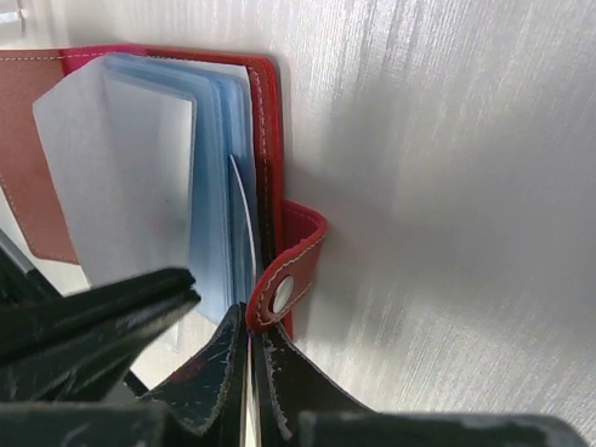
Guess how far point (58,22) is from the lens. Give it in cm. 20.4 cm
Pick the nearer of point (146,269) and point (544,109). point (544,109)
Are the camera and point (330,245) separated by more than 20 cm? nope
Estimate depth: point (339,114). Give it in cm. 12.4 cm
How far away from the viewer does point (329,73) sit, in cm? 12.1 cm
Find the depth of point (522,361). Give it in cm. 11.4 cm
